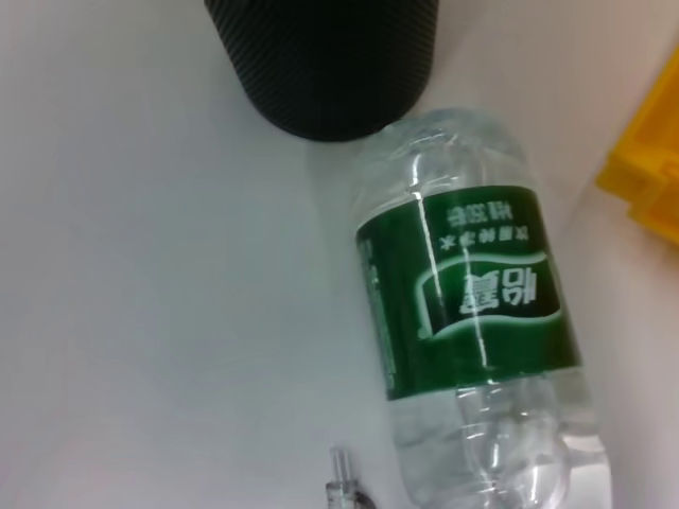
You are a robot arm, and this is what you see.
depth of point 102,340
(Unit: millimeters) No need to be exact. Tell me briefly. Depth: 236 millimeters.
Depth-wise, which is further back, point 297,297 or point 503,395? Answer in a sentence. That's point 297,297.
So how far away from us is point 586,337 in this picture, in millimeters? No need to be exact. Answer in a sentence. I'd estimate 224 millimeters.
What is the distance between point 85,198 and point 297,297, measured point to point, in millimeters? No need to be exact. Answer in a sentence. It comes to 92 millimeters.
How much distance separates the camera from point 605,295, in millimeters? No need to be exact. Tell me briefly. Close to 227 millimeters.
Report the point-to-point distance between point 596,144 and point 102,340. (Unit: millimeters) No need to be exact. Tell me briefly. Approximately 196 millimeters.
